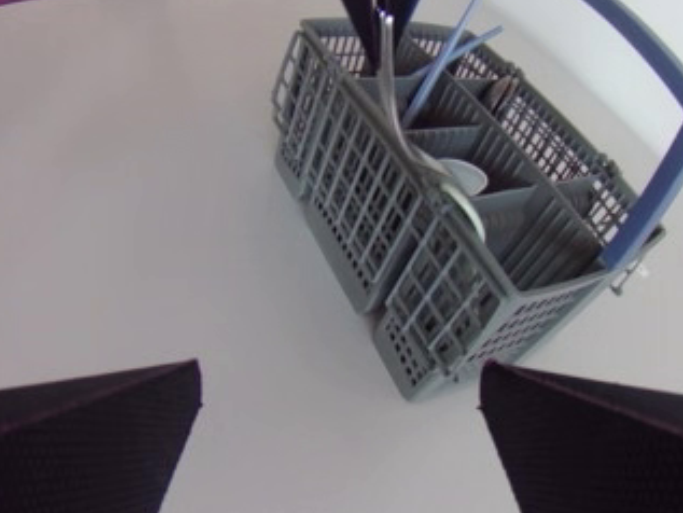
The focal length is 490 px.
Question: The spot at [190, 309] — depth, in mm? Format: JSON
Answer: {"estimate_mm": 272}

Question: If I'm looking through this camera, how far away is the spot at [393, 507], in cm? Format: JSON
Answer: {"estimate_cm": 22.9}

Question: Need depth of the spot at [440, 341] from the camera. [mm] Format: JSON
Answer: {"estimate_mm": 224}

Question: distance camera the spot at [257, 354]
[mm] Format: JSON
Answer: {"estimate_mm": 266}

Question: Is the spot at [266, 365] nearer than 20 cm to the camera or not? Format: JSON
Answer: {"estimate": false}

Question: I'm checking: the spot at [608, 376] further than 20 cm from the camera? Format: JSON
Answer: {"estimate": true}

